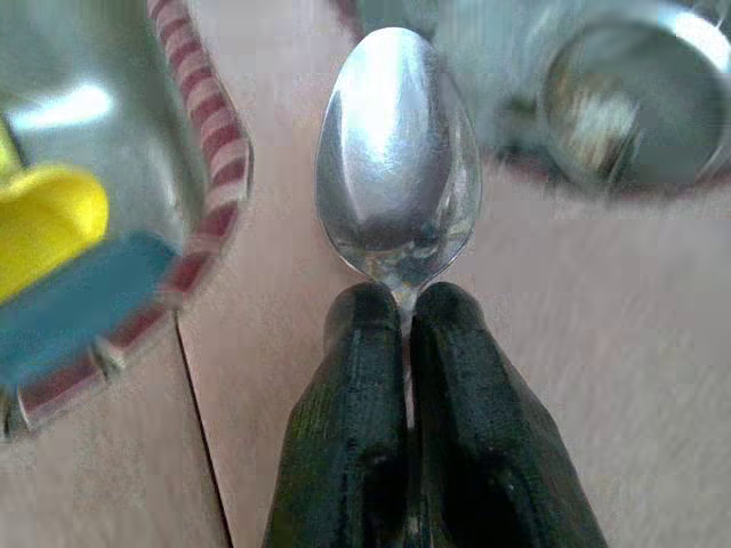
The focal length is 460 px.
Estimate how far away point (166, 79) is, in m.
0.197
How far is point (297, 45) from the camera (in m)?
0.197
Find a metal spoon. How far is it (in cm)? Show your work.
Position in the image: (400, 183)
Opposite edges: (317, 178), (481, 186)
Apparent size = √((481 - 317)² + (186 - 178)²) = 164 px
Real size ≈ 4.1 cm
Depth = focal length · real size / apparent size = 460 · 4.1 / 164 = 11.5 cm
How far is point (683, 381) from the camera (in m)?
0.125
